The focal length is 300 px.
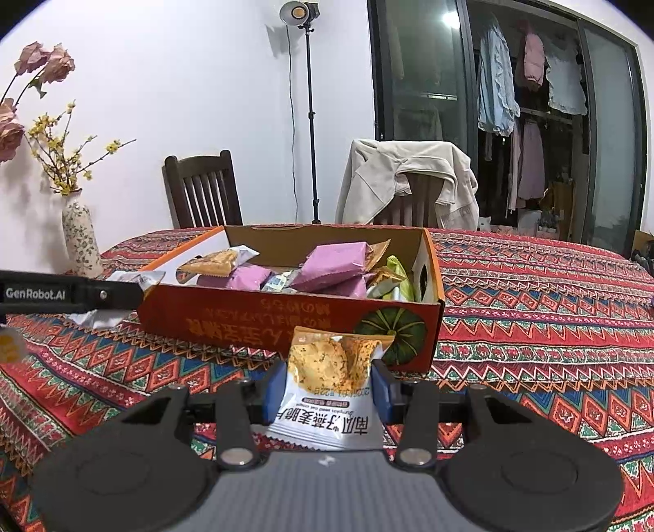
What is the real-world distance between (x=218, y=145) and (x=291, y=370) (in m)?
1.25

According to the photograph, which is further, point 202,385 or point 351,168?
point 351,168

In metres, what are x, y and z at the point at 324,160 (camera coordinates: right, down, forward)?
(-0.020, -0.845, 1.775)

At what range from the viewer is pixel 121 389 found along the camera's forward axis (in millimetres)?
233

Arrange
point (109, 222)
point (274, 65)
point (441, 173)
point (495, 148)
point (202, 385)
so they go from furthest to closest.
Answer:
point (495, 148) > point (274, 65) > point (441, 173) > point (109, 222) > point (202, 385)

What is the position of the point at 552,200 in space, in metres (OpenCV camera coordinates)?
(2.787, -1.181, 2.882)

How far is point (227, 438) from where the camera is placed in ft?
0.20

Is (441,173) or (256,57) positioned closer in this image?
(441,173)

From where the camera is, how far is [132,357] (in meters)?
0.28

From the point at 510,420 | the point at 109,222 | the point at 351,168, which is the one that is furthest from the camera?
the point at 351,168

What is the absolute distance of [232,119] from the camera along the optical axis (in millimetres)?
1168

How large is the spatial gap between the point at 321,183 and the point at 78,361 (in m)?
1.77

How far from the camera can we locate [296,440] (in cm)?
11.3

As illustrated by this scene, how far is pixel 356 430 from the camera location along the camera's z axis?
0.12 metres

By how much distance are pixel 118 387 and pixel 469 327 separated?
37.1cm

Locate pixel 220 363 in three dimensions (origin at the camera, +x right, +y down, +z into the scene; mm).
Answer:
(-102, 65, 274)

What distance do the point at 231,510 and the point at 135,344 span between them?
33.3cm

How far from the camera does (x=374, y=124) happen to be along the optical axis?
5.627 feet

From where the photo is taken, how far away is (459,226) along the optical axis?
1128 mm

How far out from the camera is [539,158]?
97.33 inches

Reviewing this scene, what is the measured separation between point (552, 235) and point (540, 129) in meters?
1.28

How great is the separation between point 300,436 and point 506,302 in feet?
1.12

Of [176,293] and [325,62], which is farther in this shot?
[325,62]
